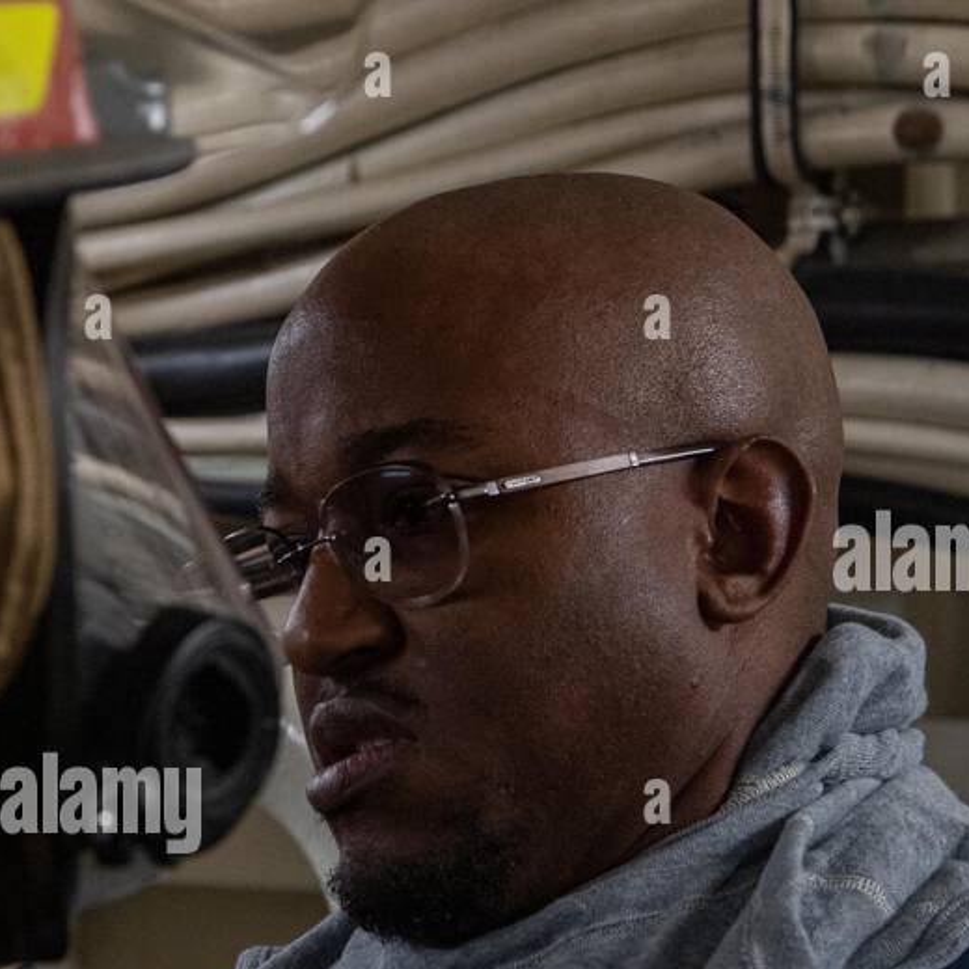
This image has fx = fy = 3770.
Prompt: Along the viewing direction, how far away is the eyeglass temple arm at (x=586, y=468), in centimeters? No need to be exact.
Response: 131 centimeters

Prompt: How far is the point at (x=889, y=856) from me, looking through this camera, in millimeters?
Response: 1210 millimeters

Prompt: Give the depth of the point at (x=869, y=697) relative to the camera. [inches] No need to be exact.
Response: 51 inches

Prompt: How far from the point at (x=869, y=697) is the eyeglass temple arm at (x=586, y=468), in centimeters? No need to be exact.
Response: 13 centimeters

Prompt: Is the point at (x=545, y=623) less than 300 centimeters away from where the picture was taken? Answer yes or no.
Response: yes

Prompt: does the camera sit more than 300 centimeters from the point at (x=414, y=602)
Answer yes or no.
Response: no

